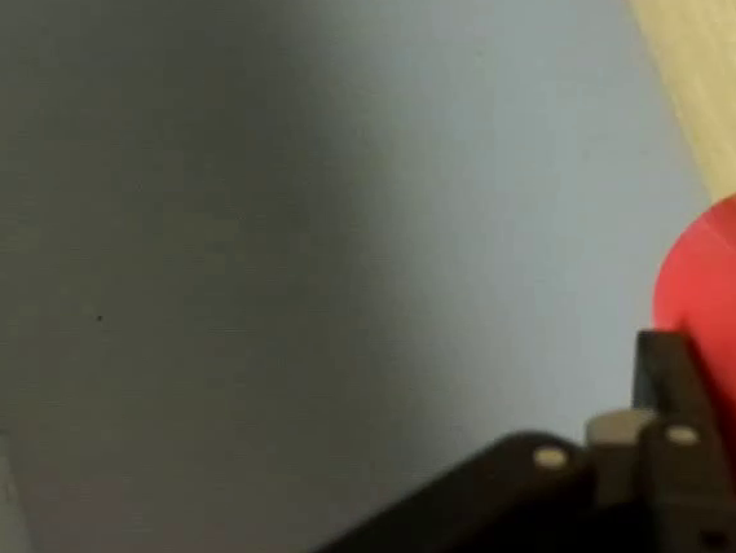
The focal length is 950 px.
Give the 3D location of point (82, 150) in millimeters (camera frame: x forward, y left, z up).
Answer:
(918, 257, 114)

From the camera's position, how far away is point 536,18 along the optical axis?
0.97 m

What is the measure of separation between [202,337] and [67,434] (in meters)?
0.14

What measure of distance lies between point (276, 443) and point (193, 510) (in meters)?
0.09

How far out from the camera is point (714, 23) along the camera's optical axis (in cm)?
40.8

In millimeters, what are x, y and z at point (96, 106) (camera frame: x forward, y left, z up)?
(928, 247, 156)

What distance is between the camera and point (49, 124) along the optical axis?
3.026 ft

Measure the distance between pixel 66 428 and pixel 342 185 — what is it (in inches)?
12.76

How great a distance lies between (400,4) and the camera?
0.97 m

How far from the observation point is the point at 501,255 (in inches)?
35.69

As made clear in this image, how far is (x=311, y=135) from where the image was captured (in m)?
0.93

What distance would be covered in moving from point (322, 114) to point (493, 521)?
0.85m

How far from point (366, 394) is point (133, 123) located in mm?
332

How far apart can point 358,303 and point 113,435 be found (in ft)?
0.79

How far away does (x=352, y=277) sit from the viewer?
0.90 m

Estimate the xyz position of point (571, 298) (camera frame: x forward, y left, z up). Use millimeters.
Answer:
(899, -196, -21)

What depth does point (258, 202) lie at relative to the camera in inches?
35.90

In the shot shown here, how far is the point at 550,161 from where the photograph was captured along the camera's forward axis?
93.2cm
